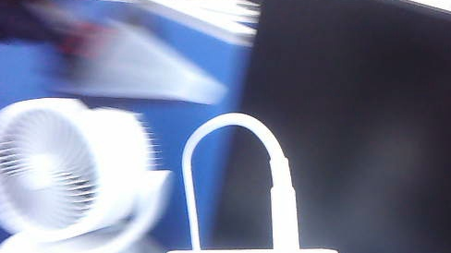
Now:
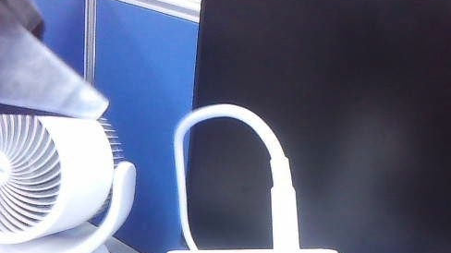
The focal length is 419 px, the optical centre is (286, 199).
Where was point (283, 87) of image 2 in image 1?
[308, 123]
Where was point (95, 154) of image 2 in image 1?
[132, 163]
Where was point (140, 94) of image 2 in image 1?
[174, 105]
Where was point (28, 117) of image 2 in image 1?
[74, 128]
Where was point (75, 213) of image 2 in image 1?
[111, 214]
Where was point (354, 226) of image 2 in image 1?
out of view
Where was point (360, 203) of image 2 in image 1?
[373, 235]
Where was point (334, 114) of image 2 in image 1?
[353, 153]
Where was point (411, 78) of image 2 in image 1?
[426, 130]
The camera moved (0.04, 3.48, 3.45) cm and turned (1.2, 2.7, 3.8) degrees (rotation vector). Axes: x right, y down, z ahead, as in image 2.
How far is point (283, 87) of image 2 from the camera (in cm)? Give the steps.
In image 1: (308, 123)
Lens distortion: small
Corrected for the turn = (308, 123) rotated by (-1.2, -2.7, -3.8) degrees = (283, 131)
Disparity in y = 131 - 87 = 44 px
Pixels from centre = 131 - 199 = -68 px
Depth = (focal length · move down - pixels from centre · move ahead) / disparity = (419 · 3.48 - (-68) · 3.45) / 44 = (1458.12 - (-234.6)) / 44 = 1692.72 / 44 = 38.5 cm
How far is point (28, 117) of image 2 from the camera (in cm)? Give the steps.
In image 1: (74, 128)
Lens distortion: small
Corrected for the turn = (74, 128) rotated by (-1.2, -2.7, -3.8) degrees = (45, 150)
Disparity in y = 150 - 117 = 33 px
Pixels from centre = 150 - 199 = -49 px
Depth = (focal length · move down - pixels from centre · move ahead) / disparity = (419 · 3.48 - (-49) · 3.45) / 33 = (1458.12 - (-169.05)) / 33 = 1627.17 / 33 = 49.3 cm
